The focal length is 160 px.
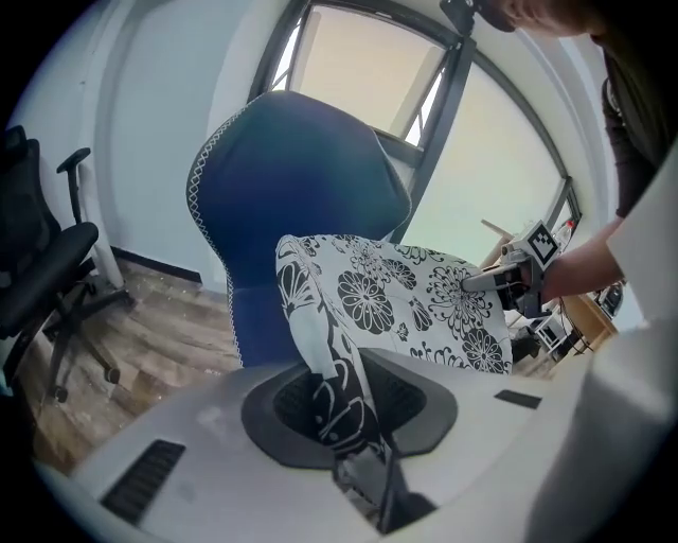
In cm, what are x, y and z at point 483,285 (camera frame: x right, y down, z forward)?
(23.3, 2.4, 20.7)

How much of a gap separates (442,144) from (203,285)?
1386mm

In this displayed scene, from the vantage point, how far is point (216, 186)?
0.530ft

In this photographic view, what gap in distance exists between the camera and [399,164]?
28.01 inches

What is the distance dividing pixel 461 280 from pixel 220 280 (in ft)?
2.984

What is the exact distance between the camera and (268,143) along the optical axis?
0.584 feet

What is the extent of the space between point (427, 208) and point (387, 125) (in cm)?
57.5

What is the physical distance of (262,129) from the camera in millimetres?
164

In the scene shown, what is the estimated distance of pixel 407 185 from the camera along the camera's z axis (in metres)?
0.757

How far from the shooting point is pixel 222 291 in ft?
2.292

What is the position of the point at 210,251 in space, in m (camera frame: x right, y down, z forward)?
(-0.575, -0.084, 0.593)

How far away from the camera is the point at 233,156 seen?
0.518 ft

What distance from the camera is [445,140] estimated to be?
0.560 m

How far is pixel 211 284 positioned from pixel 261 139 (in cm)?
77.8

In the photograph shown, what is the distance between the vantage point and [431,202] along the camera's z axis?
2.809 feet

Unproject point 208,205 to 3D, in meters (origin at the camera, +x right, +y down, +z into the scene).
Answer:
(-0.174, -0.087, 0.167)
